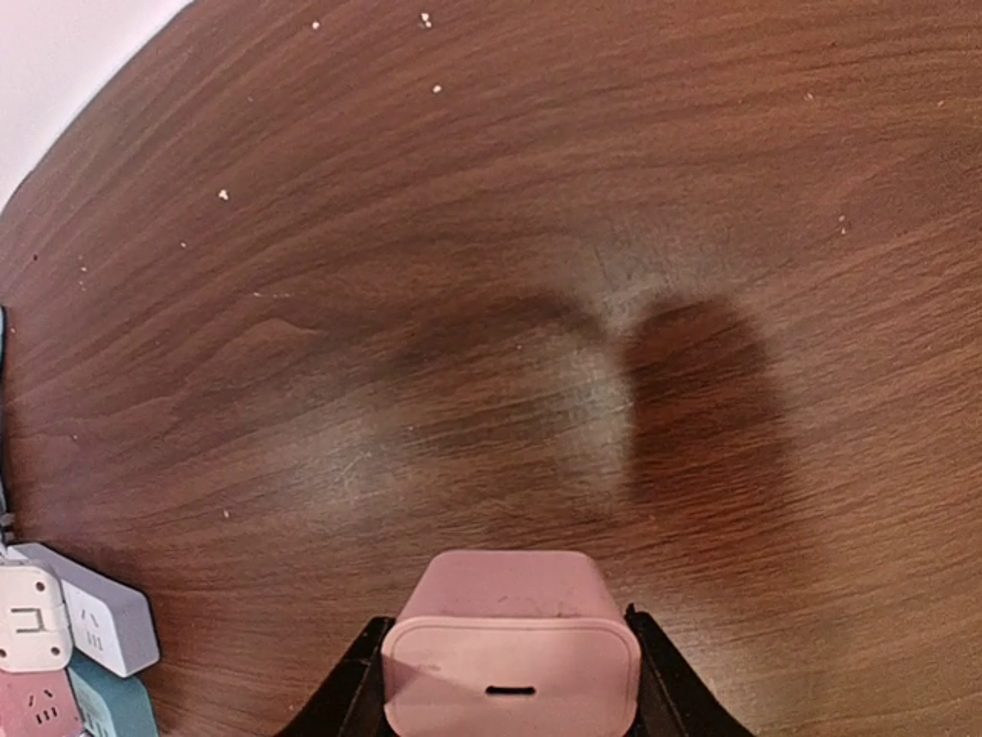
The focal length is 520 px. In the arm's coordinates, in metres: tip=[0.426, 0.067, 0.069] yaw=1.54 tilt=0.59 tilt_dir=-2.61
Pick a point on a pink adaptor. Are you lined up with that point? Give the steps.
Pink adaptor: pixel (513, 644)
Where the gripper would land: (507, 644)
Gap right in the picture ≈ 0.008 m
Gap up in the picture ≈ 0.010 m
Picture right, in the arm's axes = (cos(yaw), sin(yaw)) = (cos(1.54), sin(1.54)) = (0.031, 1.000)
Picture up, in the arm's axes = (-sin(yaw), cos(yaw)) = (-1.000, 0.031)
Move = gap right × picture right + gap up × picture up = 0.008 × (0.031, 1.000) + 0.010 × (-1.000, 0.031) = (-0.010, 0.008) m
Goal = tip + move = (0.426, 0.067) + (-0.010, 0.008) = (0.416, 0.075) m
Distance to move = √((-0.010)² + 0.008²) = 0.013 m
Lined up (within 0.02 m)? 0.013 < 0.02, so yes
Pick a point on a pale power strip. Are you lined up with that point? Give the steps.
Pale power strip: pixel (111, 618)
Where the gripper would land: (507, 644)
Gap right in the picture ≈ -0.216 m
Gap up in the picture ≈ -0.059 m (measured parallel to the ground, though from here the point appears above the landing spot)
Picture right, in the arm's axes = (cos(yaw), sin(yaw)) = (cos(1.54), sin(1.54)) = (0.031, 1.000)
Picture up, in the arm's axes = (-sin(yaw), cos(yaw)) = (-1.000, 0.031)
Move = gap right × picture right + gap up × picture up = -0.216 × (0.031, 1.000) + (-0.059) × (-1.000, 0.031) = (0.052, -0.218) m
Goal = tip + move = (0.426, 0.067) + (0.052, -0.218) = (0.478, -0.151) m
Distance to move = √(0.052² + (-0.218)²) = 0.224 m
Lined up (within 0.02 m)? 0.224 ≥ 0.02, so no
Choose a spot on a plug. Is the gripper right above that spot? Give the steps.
Plug: pixel (114, 705)
Where the gripper would land: (507, 644)
Gap right in the picture ≈ -0.249 m
Gap up in the picture ≈ -0.127 m
Picture right, in the arm's axes = (cos(yaw), sin(yaw)) = (cos(1.54), sin(1.54)) = (0.031, 1.000)
Picture up, in the arm's axes = (-sin(yaw), cos(yaw)) = (-1.000, 0.031)
Move = gap right × picture right + gap up × picture up = -0.249 × (0.031, 1.000) + (-0.127) × (-1.000, 0.031) = (0.119, -0.253) m
Goal = tip + move = (0.426, 0.067) + (0.119, -0.253) = (0.545, -0.186) m
Distance to move = √(0.119² + (-0.253)²) = 0.280 m
Lined up (within 0.02 m)? 0.280 ≥ 0.02, so no
